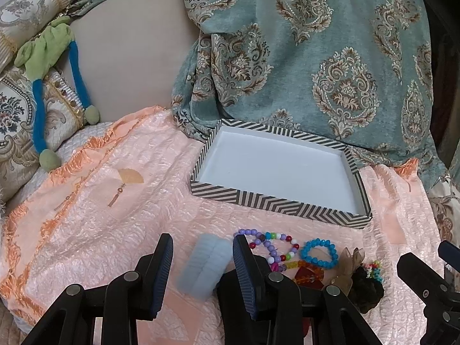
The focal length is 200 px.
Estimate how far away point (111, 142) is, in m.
0.473
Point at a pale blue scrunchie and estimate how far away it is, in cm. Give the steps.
Pixel: (212, 254)
Edge pixels: (189, 258), (222, 275)
Size in the image = sqrt((222 - 189)^2 + (275 - 258)^2) = 37 px
Physical size: about 4.2 cm
Depth = focal length * physical size / size in the image = 200 * 4.2 / 37 = 22.7 cm
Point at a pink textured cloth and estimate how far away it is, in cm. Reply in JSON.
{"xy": [66, 236], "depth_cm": 27.9}
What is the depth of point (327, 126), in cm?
41.2
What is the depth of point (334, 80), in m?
0.359
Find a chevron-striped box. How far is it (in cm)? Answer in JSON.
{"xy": [302, 167], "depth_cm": 37.9}
